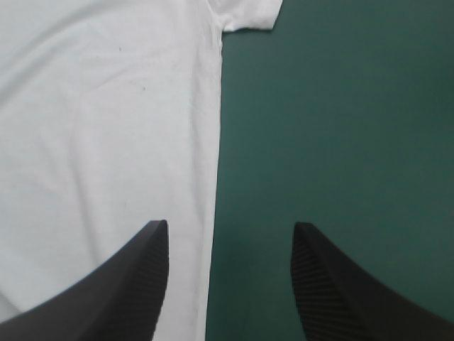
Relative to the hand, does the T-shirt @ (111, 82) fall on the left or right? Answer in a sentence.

Horizontally, the T-shirt @ (111, 82) is offset from the gripper to the left.

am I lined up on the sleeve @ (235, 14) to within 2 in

no

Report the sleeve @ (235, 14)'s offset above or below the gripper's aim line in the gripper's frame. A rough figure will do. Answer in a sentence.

For the arm to point straight at the sleeve @ (235, 14), its up/down shift in the gripper's own frame is 3 in up.

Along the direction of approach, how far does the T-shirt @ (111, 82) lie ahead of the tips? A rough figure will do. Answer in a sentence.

To be level with the T-shirt @ (111, 82), the gripper must still advance 11 in.

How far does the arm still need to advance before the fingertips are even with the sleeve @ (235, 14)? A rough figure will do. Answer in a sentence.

To be level with the sleeve @ (235, 14), the gripper must still advance 13 in.

